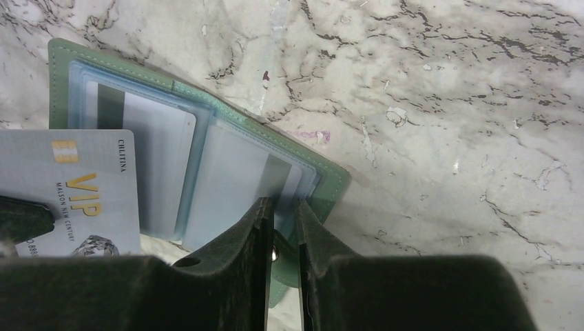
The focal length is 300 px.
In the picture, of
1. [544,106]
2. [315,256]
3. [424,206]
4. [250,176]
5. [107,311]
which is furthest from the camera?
[250,176]

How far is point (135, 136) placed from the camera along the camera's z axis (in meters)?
0.15

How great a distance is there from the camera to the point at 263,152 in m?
0.15

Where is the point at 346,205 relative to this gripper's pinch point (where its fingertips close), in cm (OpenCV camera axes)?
(3.1, 0.0, -0.3)

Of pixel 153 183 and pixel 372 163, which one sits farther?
pixel 153 183

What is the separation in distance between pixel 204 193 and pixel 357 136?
9.0 centimetres

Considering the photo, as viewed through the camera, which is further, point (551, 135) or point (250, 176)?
point (250, 176)

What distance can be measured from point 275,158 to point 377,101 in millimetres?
55

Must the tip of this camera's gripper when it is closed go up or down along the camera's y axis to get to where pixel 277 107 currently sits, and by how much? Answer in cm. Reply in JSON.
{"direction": "up", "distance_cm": 4.7}

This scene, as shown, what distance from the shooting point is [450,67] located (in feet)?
0.36

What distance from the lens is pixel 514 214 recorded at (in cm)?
11.8

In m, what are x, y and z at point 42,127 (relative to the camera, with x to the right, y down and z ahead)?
(-0.189, -0.030, 0.222)

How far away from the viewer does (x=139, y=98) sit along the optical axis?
14.5 centimetres

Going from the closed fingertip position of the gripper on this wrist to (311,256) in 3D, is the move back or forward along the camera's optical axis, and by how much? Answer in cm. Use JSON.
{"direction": "back", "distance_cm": 7.2}

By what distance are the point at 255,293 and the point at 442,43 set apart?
0.11 meters

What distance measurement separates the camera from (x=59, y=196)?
138 millimetres

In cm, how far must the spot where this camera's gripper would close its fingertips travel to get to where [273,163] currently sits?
2.1

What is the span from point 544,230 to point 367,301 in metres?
0.13

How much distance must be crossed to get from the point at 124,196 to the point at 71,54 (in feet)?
0.24

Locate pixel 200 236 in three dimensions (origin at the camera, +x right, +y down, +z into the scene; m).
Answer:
(-0.057, 0.043, 0.183)

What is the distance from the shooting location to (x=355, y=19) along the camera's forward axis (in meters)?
0.12

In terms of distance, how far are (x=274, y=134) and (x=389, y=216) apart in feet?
0.22

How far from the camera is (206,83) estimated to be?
0.504 feet

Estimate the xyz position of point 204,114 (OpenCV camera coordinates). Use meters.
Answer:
(-0.045, -0.026, 0.151)

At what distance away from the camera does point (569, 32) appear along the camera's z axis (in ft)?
0.31

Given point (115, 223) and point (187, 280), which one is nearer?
point (187, 280)

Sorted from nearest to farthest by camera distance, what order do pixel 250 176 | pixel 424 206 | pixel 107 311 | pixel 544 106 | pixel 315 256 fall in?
pixel 107 311, pixel 315 256, pixel 544 106, pixel 424 206, pixel 250 176
